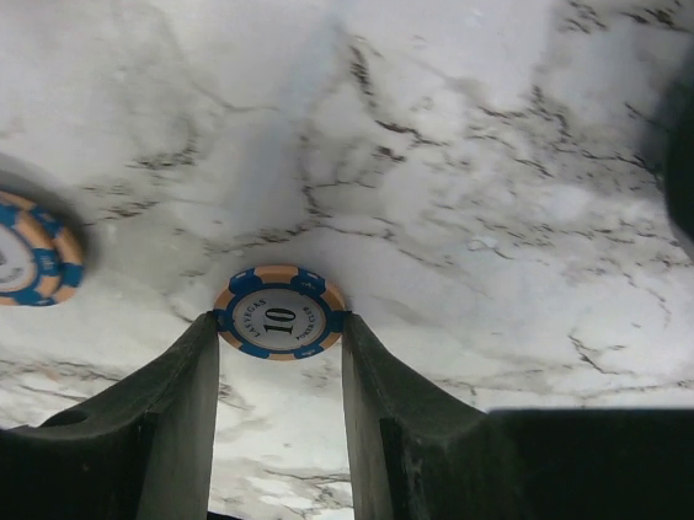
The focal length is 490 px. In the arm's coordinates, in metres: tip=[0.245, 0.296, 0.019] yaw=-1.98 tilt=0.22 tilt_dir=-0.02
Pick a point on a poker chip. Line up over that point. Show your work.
Poker chip: at (277, 312)
Spot straight below the gripper: (283, 324)
Gap right in the picture ≈ -0.001 m
Gap up in the picture ≈ 0.006 m
Picture right, in the arm's axes = (cos(yaw), sin(yaw)) = (cos(-1.98), sin(-1.98)) = (-0.398, -0.917)
Picture up, in the arm's axes = (-sin(yaw), cos(yaw)) = (0.917, -0.398)
Move = gap right * picture right + gap up * picture up = -0.001 * (-0.398, -0.917) + 0.006 * (0.917, -0.398) = (0.006, -0.001) m
Target = tip + move = (0.245, 0.296) + (0.006, -0.001) = (0.251, 0.295) m
Length of the move = sqrt(0.006^2 + (-0.001)^2) = 0.006 m
Already lined up (within 0.02 m)? 0.006 < 0.02, so yes
